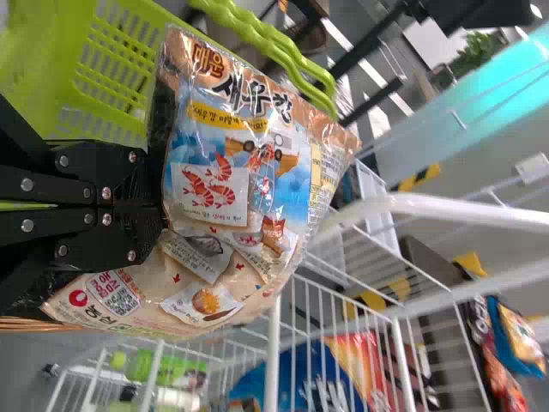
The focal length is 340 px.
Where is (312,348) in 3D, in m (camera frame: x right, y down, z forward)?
(0.047, 0.197, 0.460)

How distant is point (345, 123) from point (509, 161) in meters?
0.860

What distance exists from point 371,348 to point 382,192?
64.43 inches

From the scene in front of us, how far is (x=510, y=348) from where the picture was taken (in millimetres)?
1175

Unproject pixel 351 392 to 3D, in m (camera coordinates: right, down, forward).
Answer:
(0.092, 0.239, 0.424)

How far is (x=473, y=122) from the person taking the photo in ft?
6.107

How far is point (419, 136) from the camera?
2136mm

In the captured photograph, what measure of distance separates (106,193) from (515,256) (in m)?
1.763

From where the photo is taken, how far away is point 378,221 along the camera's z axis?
1.761m

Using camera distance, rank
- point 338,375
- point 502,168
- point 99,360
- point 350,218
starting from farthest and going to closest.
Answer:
point 502,168 > point 99,360 > point 338,375 > point 350,218

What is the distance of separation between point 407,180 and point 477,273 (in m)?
0.763

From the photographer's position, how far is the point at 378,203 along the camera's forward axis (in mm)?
330

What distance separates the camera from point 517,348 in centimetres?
117.1

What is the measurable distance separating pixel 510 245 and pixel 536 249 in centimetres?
9.1

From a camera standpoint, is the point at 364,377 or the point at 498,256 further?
the point at 498,256

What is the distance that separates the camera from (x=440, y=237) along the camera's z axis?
5.366 ft

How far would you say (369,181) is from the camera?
1957mm

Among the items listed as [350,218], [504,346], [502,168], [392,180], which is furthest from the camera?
[392,180]

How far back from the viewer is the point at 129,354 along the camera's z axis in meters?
0.708

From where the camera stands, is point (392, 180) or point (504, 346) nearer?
point (504, 346)

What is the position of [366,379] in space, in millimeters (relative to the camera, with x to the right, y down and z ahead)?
(116, 232, 441)

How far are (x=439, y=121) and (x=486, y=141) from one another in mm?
327

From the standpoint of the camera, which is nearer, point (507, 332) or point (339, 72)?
point (507, 332)
